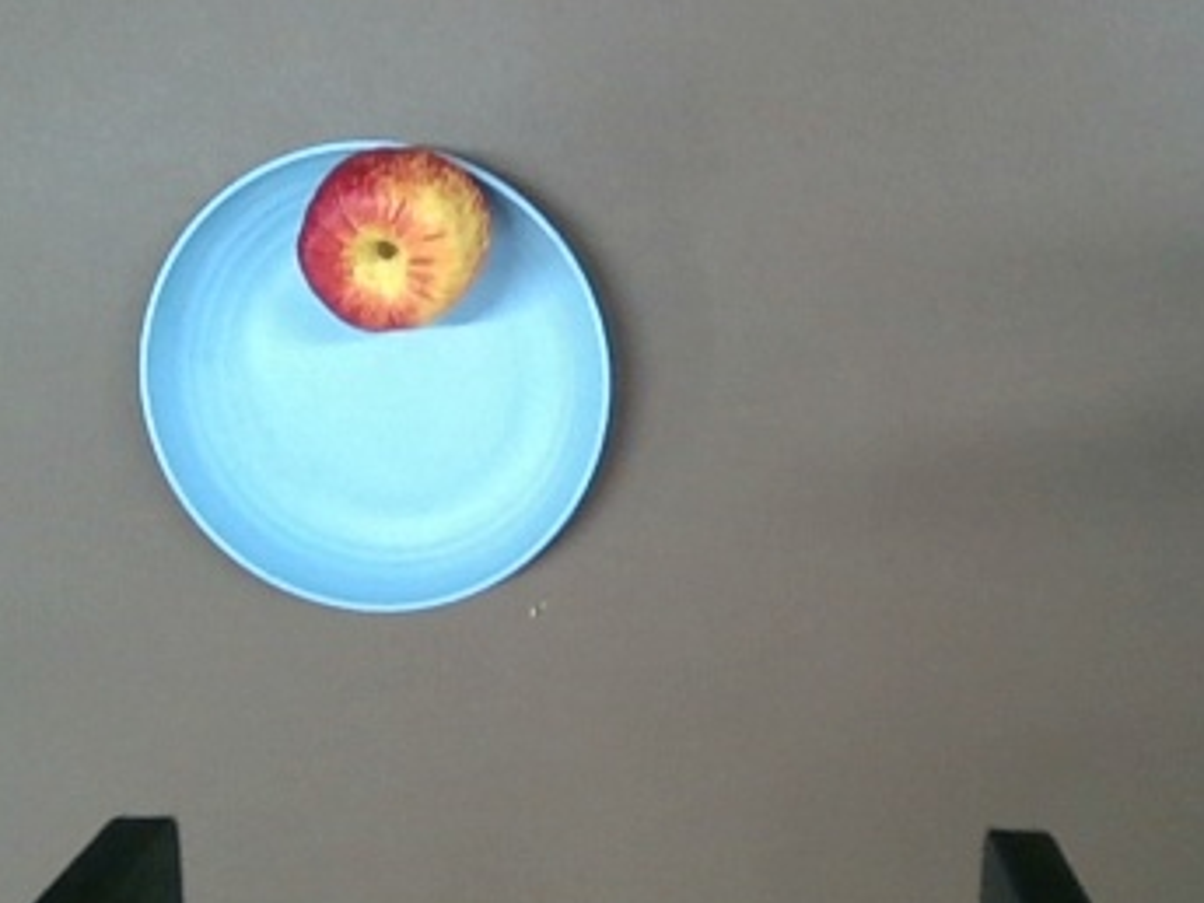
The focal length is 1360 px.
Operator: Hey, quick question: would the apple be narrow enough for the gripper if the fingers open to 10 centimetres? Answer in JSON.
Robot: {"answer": true}
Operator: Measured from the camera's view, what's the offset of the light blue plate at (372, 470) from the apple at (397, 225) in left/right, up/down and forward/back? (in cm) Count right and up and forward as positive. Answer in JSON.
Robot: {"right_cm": -2.7, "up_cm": -9.6, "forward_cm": 8.3}
